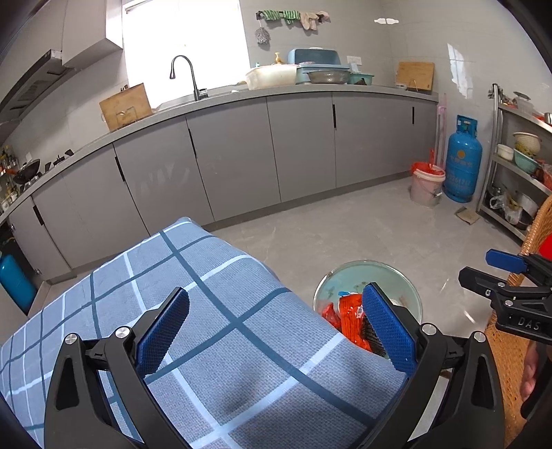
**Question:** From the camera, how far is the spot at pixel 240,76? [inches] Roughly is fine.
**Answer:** 51 inches

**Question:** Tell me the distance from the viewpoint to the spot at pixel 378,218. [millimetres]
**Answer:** 1196 millimetres

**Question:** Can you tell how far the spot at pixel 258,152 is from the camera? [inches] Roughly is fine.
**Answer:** 44 inches

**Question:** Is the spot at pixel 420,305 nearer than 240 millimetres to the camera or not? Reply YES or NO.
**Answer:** NO

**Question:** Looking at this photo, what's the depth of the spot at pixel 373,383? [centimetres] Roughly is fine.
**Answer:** 16 centimetres

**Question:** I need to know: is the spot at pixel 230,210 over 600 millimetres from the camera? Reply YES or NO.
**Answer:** YES

